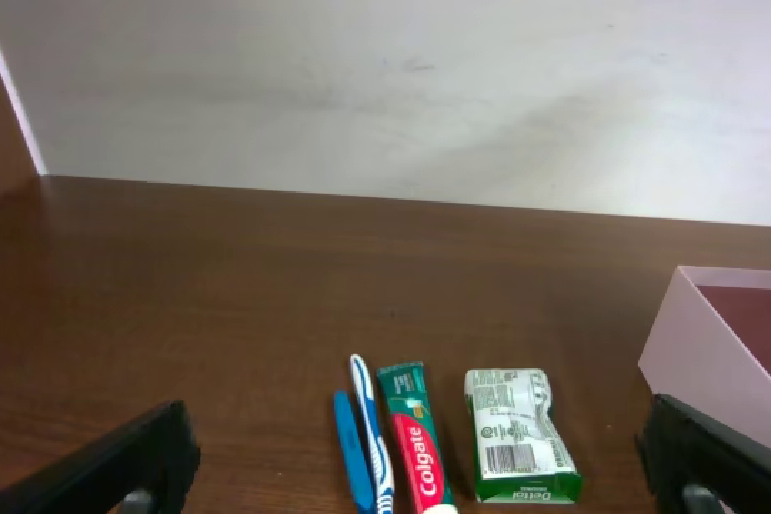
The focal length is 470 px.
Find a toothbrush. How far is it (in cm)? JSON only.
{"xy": [381, 466], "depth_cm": 26.3}
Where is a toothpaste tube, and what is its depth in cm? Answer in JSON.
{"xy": [400, 377], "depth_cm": 32.8}
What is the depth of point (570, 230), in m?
0.577
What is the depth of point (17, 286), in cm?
41.8
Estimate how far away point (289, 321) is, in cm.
39.3
